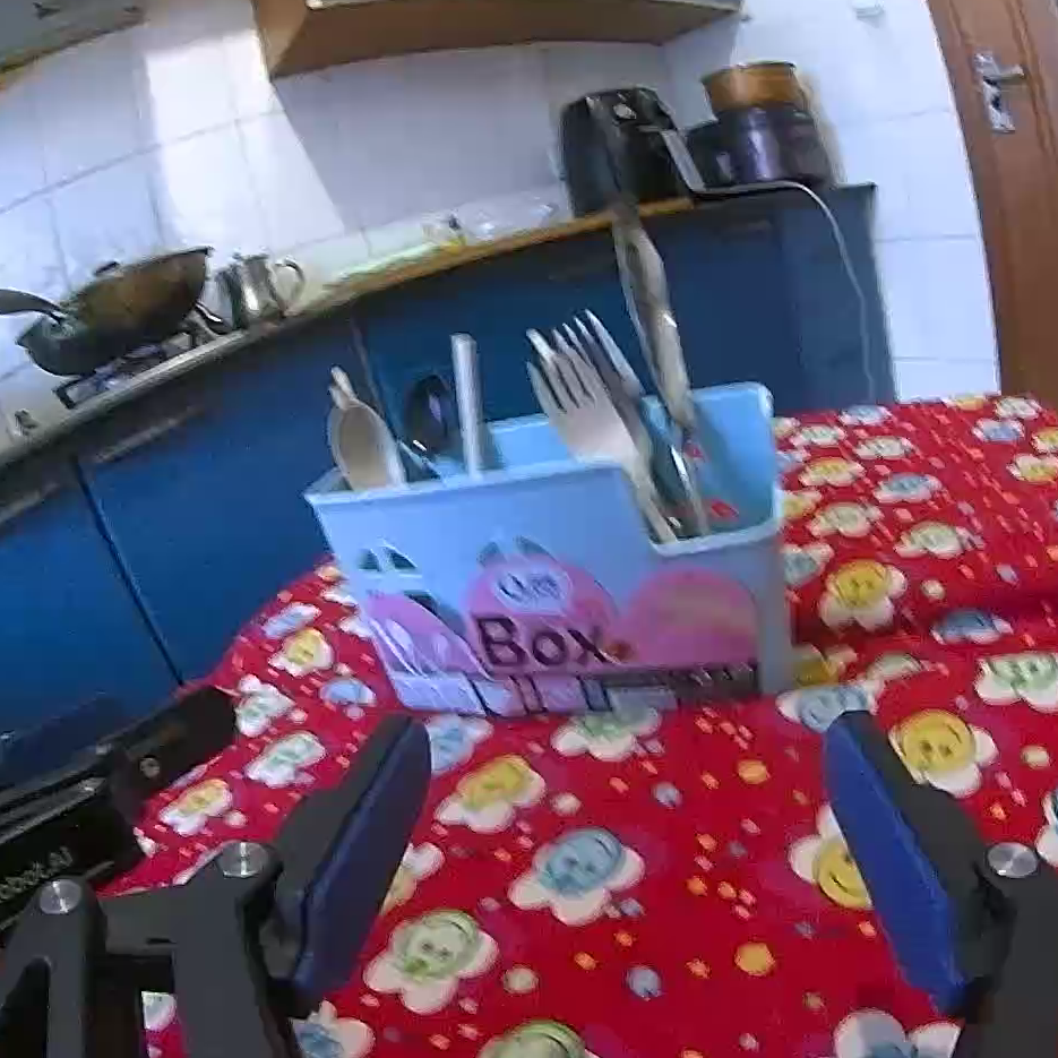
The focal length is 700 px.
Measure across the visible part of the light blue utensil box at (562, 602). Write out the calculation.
True span ≈ 12.7 cm
Edges: (533, 417), (580, 712)
Span in pixels = sqrt((580 - 533)^2 + (712 - 417)^2) = 299 px
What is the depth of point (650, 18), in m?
1.33
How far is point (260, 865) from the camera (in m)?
0.07
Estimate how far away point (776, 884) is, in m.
0.18
